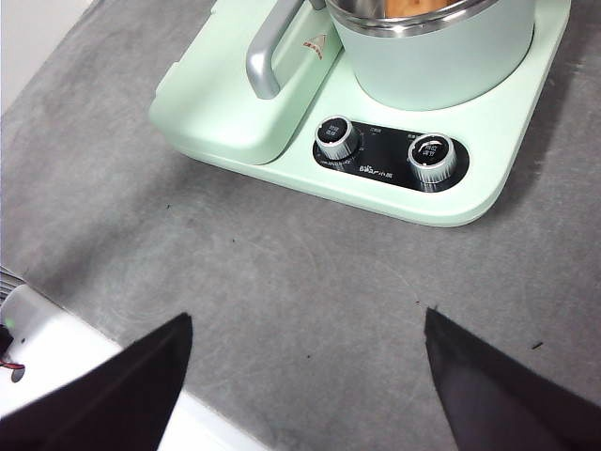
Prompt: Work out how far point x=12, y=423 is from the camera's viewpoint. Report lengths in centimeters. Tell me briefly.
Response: The camera depth at point x=12, y=423 is 7.0 centimeters.

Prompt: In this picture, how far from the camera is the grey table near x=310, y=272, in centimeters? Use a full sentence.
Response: In camera coordinates, the grey table near x=310, y=272 has a depth of 39.0 centimeters.

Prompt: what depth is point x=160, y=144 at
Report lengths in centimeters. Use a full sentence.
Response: From where the picture was taken, point x=160, y=144 is about 55.3 centimeters away.

